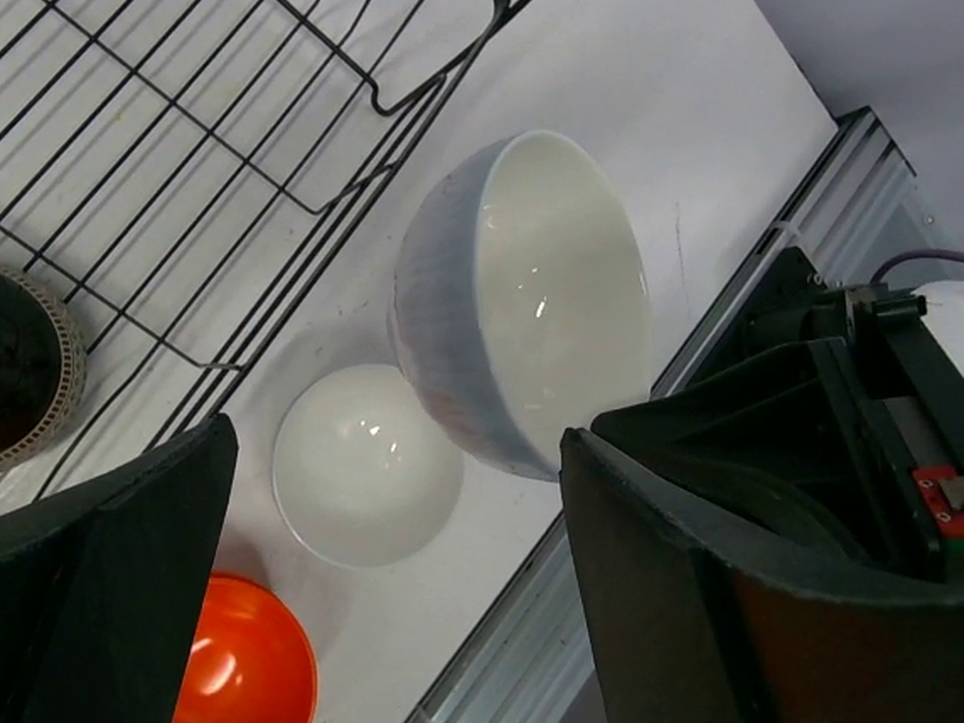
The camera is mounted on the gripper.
[request] What's the approach-axis offset to the bowl at (366, 469) from the fingertips in cm? Digits only.
[reply] 14.3
[request] What's the approach-axis offset to the rack at (164, 135) from the fingertips in cm? Digits only.
[reply] 27.7
[request] Which side would I find the bowl at (366, 469) on relative to my fingers, left or right?
[reply] left
